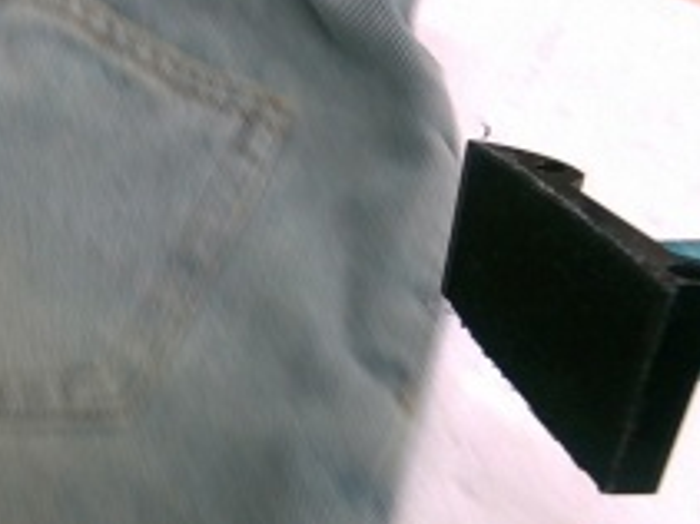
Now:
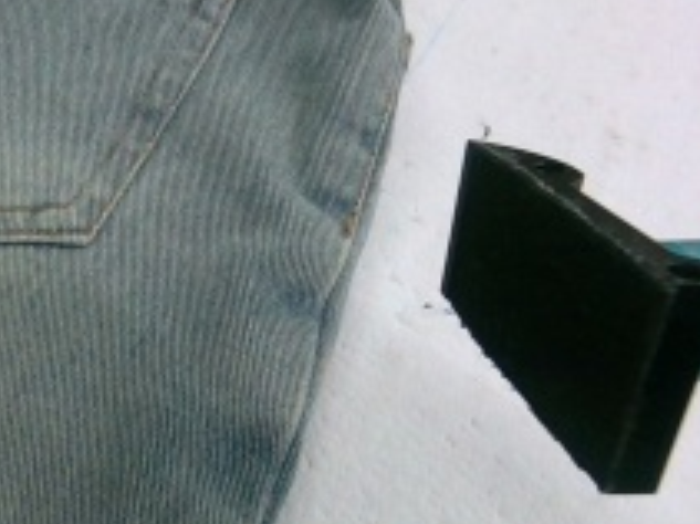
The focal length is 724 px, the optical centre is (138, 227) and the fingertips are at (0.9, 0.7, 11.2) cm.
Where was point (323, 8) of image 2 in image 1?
[373, 148]
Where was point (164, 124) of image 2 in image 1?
[207, 279]
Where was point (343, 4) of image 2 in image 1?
[394, 146]
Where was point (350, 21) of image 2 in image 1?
[401, 165]
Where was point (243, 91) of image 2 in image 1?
[291, 239]
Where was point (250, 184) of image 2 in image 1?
[299, 347]
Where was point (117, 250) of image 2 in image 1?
[157, 422]
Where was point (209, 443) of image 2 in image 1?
out of view
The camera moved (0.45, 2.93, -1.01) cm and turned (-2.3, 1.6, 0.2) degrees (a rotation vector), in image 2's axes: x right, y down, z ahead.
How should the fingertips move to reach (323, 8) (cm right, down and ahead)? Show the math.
Match in image 1: (373, 148)
Lens distortion: small
Corrected for the turn = (373, 148) rotated by (2.3, -1.6, -0.2) degrees = (352, 118)
Parallax in y = 118 - 8 = 110 px
Pixels from centre = 118 - 227 = -109 px
Depth = (focal length * move down - pixels from centre * move ahead) / parallax = (724 * 2.93 - (-109) * (-1.01)) / 110 = (2121.32 - 110.09) / 110 = 2011.23 / 110 = 18.3 cm
Right of the camera = (x - centre x) * depth / focal length = (323 - 138) * 18.3 / 724 = 4.7 cm
Down from the camera = (y - centre y) * depth / focal length = (8 - 227) * 18.3 / 724 = -5.5 cm
From the fingertips = (right, down, depth) - fingertips = (4.7, -5.5, 18.3) - (0.9, 0.7, 11.2) = (3.8, -6.2, 7.1) cm
Between the fingers? no
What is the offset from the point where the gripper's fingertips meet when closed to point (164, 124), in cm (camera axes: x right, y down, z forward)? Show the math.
Match in image 1: (207, 279)
Lens distortion: small
Corrected for the turn = (207, 279) rotated by (2.3, -1.6, -0.2) degrees = (187, 250)
Parallax in y = 250 - 124 = 126 px
Pixels from centre = 250 - 227 = 23 px
Depth = (focal length * move down - pixels from centre * move ahead) / parallax = (724 * 2.93 - 23 * (-1.01)) / 126 = (2121.32 - (-23.23)) / 126 = 2144.55 / 126 = 17.0 cm
Right of the camera = (x - centre x) * depth / focal length = (164 - 138) * 17.0 / 724 = 0.6 cm
Down from the camera = (y - centre y) * depth / focal length = (124 - 227) * 17.0 / 724 = -2.4 cm
From the fingertips = (right, down, depth) - fingertips = (0.6, -2.4, 17.0) - (0.9, 0.7, 11.2) = (-0.3, -3.1, 5.8) cm
Between the fingers? no
